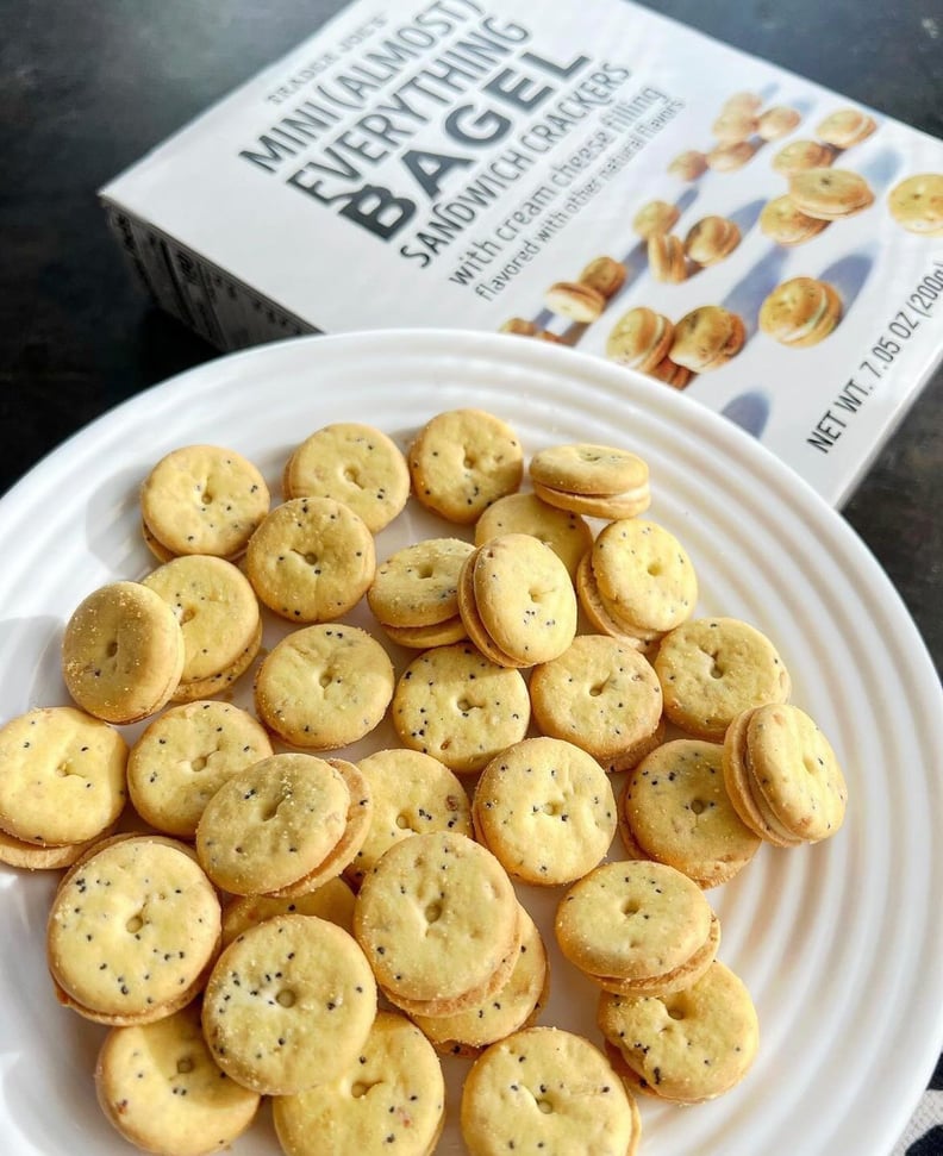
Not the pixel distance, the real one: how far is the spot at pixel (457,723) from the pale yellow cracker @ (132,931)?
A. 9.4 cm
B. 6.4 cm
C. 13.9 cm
B

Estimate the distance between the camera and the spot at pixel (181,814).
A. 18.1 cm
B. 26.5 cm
B

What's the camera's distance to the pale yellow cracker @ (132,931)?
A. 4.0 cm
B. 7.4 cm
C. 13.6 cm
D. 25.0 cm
D

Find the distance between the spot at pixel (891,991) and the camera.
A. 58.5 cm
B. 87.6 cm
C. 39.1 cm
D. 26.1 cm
D

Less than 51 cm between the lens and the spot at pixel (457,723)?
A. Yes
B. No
A

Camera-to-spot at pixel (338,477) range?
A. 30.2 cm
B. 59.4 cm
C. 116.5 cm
A

